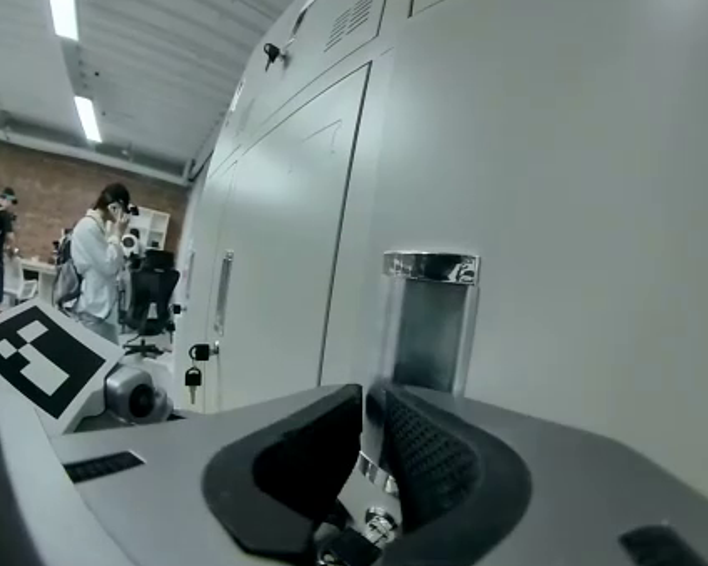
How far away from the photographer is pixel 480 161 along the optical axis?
9.2 centimetres

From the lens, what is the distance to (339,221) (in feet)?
0.508

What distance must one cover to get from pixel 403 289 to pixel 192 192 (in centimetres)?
520.2

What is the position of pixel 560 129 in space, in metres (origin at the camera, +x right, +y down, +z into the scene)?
(0.077, -0.056, 0.067)

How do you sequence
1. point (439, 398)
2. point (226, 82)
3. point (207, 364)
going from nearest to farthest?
point (439, 398)
point (207, 364)
point (226, 82)

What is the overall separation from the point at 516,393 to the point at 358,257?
99 mm

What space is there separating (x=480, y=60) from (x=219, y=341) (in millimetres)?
379

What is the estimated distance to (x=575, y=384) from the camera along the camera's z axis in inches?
2.45

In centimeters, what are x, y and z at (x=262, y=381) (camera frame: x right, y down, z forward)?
(-8.0, 8.7, 21.2)

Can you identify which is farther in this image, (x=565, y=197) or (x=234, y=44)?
(x=234, y=44)

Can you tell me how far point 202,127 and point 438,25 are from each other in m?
3.963

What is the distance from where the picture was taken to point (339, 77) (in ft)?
0.589

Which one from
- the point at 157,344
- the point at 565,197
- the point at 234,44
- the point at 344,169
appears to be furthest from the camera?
the point at 157,344

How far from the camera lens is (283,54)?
0.325 m

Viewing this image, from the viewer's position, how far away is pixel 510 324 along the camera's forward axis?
80 mm

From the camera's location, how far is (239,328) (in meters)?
0.263

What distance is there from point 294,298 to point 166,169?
5.333 metres

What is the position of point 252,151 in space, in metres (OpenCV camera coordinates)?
(-0.144, -0.181, 0.315)

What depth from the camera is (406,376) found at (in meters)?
0.118

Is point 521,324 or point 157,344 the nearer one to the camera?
point 521,324

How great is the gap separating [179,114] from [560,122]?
394.4 cm

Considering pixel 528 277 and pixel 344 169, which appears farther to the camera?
pixel 344 169

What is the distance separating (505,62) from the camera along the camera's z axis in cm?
8.1
